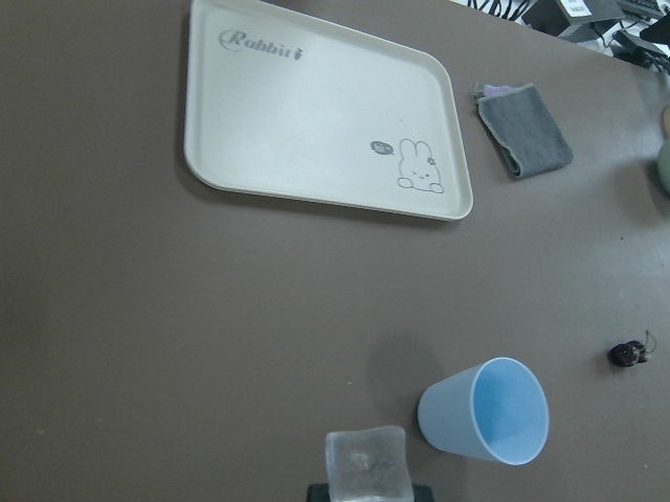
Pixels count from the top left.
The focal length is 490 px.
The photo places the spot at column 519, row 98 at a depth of 25.4 in.
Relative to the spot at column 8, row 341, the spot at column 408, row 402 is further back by 4.4 in.
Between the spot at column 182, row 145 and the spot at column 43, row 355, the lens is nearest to the spot at column 43, row 355.
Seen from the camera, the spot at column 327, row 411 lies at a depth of 15.3 in.
